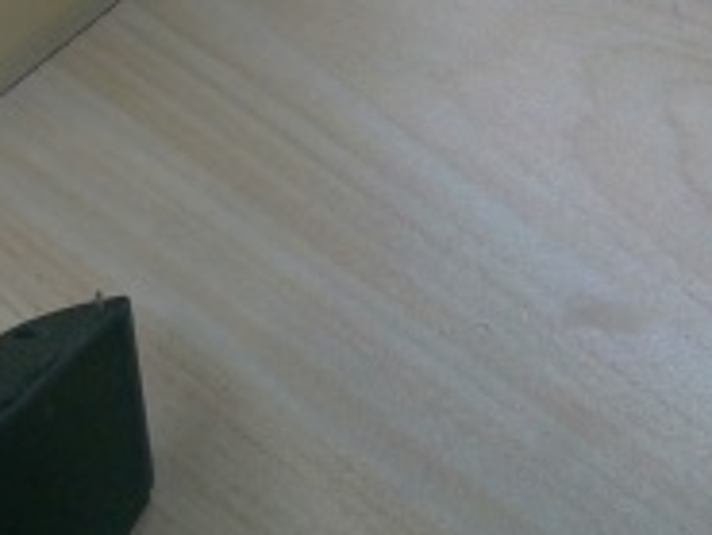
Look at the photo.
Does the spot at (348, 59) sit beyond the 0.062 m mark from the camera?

yes

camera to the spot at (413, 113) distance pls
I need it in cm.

~13.9 cm

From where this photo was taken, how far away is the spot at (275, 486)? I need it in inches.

~4.5 in

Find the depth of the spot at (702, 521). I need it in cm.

~10.4 cm

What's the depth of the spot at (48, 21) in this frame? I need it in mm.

~147 mm

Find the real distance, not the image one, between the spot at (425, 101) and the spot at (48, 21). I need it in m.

~0.064 m

